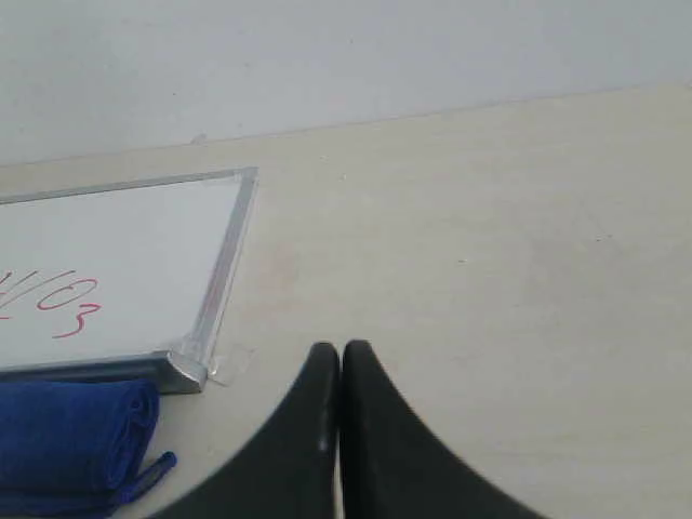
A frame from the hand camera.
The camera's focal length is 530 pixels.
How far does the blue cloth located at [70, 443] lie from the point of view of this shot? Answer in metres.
0.285 metres
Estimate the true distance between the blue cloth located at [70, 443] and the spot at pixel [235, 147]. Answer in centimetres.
43.2 centimetres
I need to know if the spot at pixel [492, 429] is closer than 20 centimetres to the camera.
No
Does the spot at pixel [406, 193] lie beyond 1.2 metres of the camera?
No
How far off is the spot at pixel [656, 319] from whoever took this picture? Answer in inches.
13.7 inches
